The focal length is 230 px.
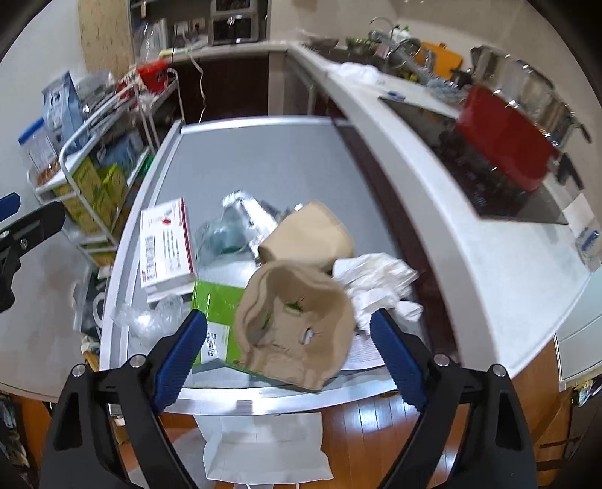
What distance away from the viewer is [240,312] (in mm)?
176

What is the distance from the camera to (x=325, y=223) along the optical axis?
25.1 centimetres

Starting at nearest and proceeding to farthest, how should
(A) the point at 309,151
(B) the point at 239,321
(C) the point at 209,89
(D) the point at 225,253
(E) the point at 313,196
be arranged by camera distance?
(B) the point at 239,321 < (D) the point at 225,253 < (E) the point at 313,196 < (A) the point at 309,151 < (C) the point at 209,89

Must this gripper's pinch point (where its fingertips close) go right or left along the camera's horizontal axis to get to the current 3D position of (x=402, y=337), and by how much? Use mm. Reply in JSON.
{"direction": "right", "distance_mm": 45}

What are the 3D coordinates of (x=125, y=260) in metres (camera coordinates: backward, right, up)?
(-0.246, -0.213, -0.010)

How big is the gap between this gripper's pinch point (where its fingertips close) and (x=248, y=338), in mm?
65

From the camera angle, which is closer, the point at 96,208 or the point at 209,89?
the point at 96,208

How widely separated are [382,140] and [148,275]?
329 millimetres

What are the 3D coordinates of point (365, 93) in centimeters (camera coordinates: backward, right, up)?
(-33.4, 13.7, 29.2)

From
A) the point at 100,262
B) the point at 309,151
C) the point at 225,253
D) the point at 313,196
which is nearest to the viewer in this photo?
the point at 225,253

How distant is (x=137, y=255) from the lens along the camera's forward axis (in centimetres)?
26.7

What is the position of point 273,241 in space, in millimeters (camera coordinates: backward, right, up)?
(-238, -17, 12)

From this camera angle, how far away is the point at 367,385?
0.198 m

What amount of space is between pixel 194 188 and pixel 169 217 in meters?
0.083

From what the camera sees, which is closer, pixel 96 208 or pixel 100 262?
pixel 96 208

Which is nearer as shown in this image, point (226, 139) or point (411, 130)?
point (411, 130)

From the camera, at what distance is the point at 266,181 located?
0.351 meters

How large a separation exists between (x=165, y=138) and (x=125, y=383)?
495 millimetres

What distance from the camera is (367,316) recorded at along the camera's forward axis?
21.3 centimetres

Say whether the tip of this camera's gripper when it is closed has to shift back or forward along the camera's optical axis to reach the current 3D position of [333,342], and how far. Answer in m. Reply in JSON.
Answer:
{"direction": "forward", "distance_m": 0.064}

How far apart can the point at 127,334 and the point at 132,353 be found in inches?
0.94

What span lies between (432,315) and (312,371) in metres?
0.145

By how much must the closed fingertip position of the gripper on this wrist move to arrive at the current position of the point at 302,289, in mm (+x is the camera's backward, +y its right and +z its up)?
(-89, 11, 2)

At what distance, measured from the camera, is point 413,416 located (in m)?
0.714

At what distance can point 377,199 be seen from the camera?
1.116 feet

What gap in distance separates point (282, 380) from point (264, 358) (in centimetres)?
2.3

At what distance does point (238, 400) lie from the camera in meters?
0.187
